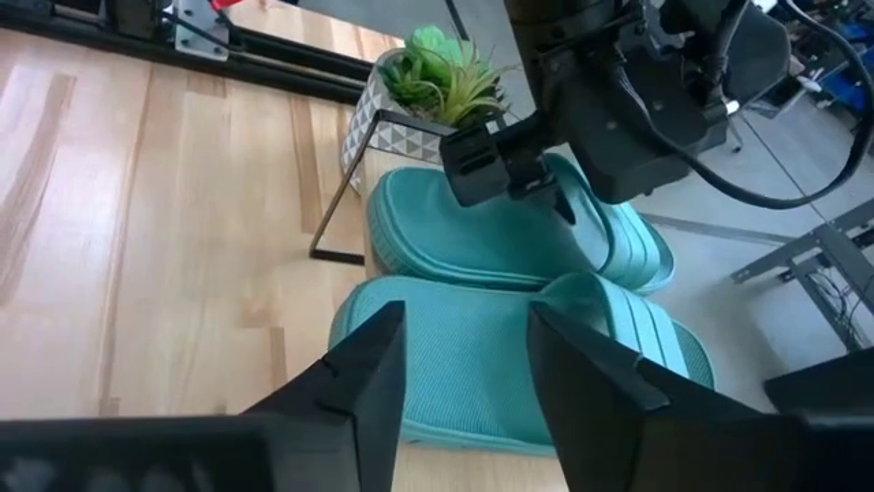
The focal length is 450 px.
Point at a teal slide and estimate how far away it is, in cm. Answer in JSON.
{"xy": [471, 409], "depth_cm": 21.0}
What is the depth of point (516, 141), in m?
0.261
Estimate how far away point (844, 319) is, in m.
2.311
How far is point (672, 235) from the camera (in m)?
2.503
